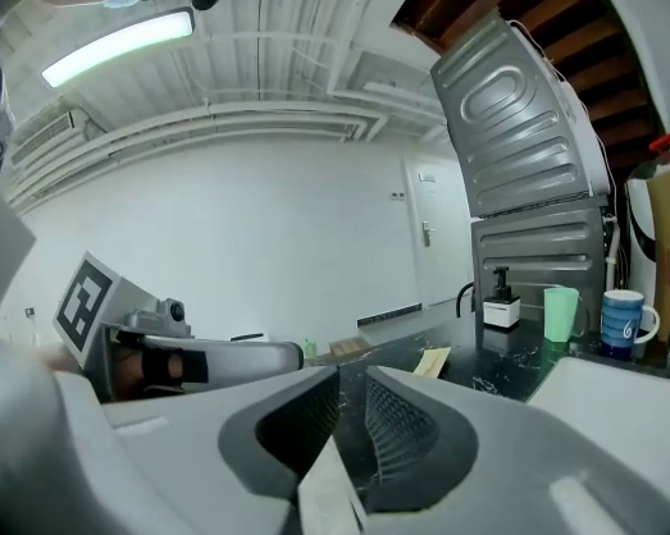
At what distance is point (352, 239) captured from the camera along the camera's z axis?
204.2 cm

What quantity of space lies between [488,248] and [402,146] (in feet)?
7.38

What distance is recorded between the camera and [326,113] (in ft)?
5.45

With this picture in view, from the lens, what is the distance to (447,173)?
2418 mm

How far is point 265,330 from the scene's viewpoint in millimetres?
1810

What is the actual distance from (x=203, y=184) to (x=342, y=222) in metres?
1.49

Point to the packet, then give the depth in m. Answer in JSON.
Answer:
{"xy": [431, 361], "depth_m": 0.269}

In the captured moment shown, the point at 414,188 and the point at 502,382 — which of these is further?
the point at 414,188

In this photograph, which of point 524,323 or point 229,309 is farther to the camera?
point 229,309

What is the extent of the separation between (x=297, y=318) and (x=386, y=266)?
1104mm

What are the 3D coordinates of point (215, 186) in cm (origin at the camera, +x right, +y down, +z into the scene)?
(-119.6, -80.6, 172.7)

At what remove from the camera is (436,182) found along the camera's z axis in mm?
2356

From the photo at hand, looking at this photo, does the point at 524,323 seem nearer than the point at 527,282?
Yes

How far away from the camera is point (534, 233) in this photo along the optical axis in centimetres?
43.7

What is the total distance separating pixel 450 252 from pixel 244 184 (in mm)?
2621

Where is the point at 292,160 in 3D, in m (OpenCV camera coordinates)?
(-0.462, -1.127, 1.905)

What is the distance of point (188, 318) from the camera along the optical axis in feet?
5.37

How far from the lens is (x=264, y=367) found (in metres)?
0.11

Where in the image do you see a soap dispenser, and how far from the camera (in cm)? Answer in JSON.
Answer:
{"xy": [504, 307], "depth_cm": 31.4}
